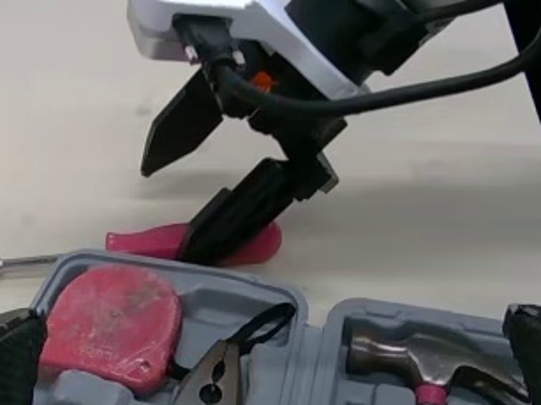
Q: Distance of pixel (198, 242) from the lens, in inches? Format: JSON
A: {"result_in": 12.9}
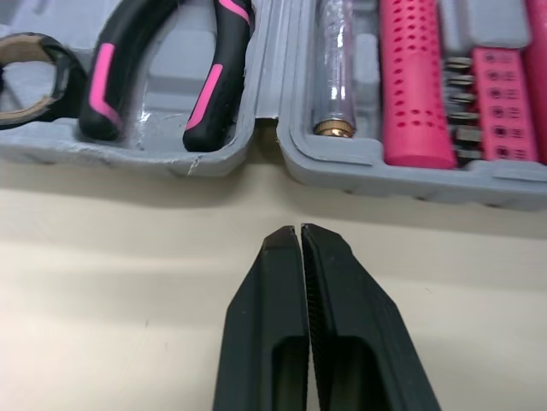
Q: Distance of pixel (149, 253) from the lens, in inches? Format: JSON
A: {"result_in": 4.4}
